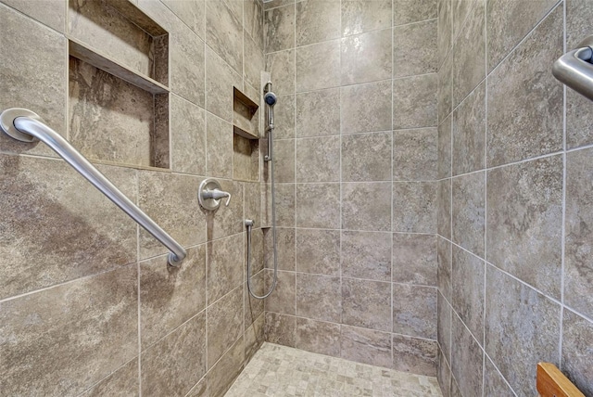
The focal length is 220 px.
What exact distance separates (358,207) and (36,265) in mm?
1284

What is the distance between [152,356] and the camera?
752 millimetres

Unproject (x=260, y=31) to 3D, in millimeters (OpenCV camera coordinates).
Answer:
(-238, -1117, 1479)

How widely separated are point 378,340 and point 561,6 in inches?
59.4

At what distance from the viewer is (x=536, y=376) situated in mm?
504

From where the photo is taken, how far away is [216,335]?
1061 millimetres

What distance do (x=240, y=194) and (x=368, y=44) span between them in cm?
116

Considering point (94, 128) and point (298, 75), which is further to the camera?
point (298, 75)

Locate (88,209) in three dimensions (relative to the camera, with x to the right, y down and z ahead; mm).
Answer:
(-548, 28, 583)

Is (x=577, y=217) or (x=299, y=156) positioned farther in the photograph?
(x=299, y=156)

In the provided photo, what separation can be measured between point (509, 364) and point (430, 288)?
681 millimetres

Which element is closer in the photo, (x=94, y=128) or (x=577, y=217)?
(x=577, y=217)

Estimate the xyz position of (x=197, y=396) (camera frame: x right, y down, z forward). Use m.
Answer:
(-0.42, 0.84, 0.94)

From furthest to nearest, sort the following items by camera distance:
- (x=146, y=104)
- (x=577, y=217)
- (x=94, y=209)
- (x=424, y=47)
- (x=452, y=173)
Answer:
(x=424, y=47) > (x=452, y=173) > (x=146, y=104) > (x=94, y=209) > (x=577, y=217)

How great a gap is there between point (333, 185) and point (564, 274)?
1028 millimetres

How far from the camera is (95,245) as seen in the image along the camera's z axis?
598mm

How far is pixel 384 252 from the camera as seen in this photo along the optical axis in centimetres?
131

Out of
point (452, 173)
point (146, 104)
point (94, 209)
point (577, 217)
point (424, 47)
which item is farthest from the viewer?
point (424, 47)

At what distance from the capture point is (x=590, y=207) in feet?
1.25

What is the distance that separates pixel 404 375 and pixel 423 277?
0.57 metres

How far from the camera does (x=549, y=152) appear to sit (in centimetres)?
47

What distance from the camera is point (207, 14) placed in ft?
3.26

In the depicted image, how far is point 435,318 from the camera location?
124cm
